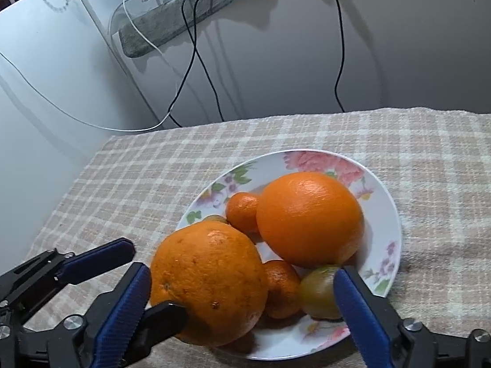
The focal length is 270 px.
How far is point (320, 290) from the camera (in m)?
0.138
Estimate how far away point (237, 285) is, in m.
0.126
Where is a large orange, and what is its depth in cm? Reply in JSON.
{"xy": [310, 218], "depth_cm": 15.3}
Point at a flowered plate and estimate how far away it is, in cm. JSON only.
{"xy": [300, 336], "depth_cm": 14.3}
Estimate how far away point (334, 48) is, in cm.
37.9
